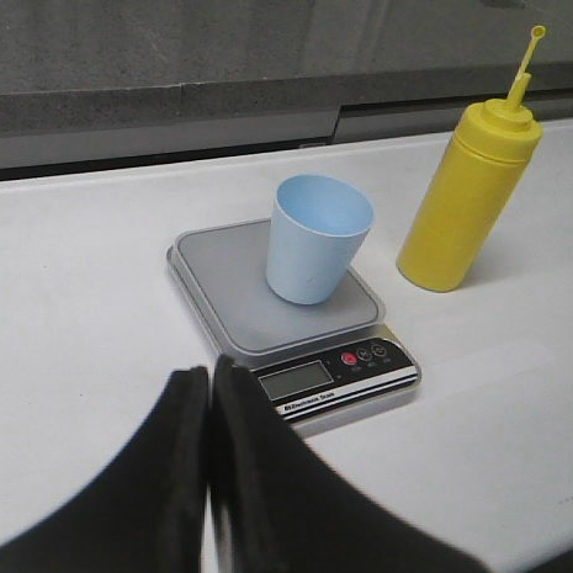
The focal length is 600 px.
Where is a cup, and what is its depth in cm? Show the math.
Location: (322, 216)
Edge pixels: (302, 303), (331, 177)
Span in the image = √((331 − 302)² + (303 − 177)²) = 129 px
Actual span ≈ 10.0 cm
Depth = focal length × actual span / span in the image = 600 × 10.0 / 129 = 46.5 cm
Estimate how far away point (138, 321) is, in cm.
49.7
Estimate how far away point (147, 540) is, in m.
0.062
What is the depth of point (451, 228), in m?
0.529
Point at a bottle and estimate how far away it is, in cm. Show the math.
Location: (497, 134)
Edge pixels: (421, 286), (528, 73)
Span in the image = √((528 − 421)² + (286 − 73)²) = 238 px
Actual span ≈ 20.2 cm
Depth = focal length × actual span / span in the image = 600 × 20.2 / 238 = 50.9 cm
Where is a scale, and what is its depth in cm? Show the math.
Location: (329, 366)
Edge pixels: (203, 229), (383, 409)
Span in the image = √((383 − 203)² + (409 − 229)²) = 255 px
Actual span ≈ 21.2 cm
Depth = focal length × actual span / span in the image = 600 × 21.2 / 255 = 49.9 cm
